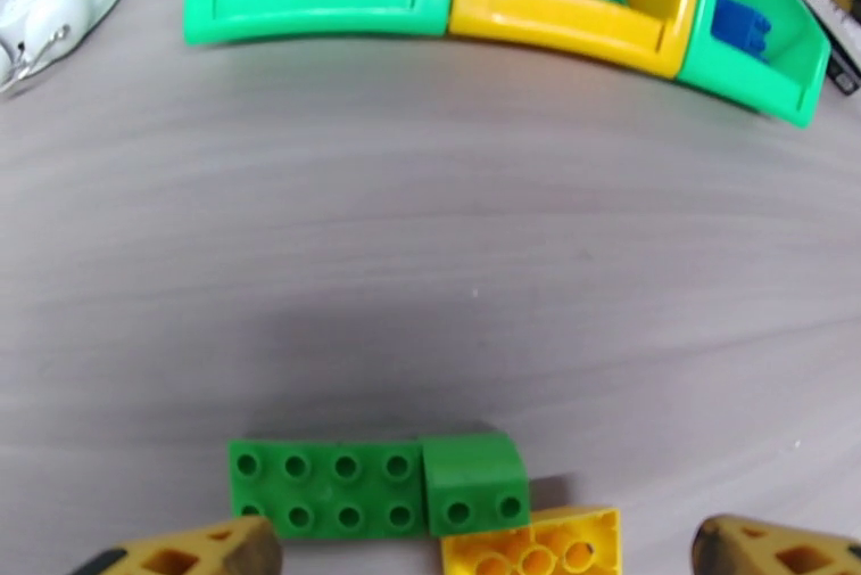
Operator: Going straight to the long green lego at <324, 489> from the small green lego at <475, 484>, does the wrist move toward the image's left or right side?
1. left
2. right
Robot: 1
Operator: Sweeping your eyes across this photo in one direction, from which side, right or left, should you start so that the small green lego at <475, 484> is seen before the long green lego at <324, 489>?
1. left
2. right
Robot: 2
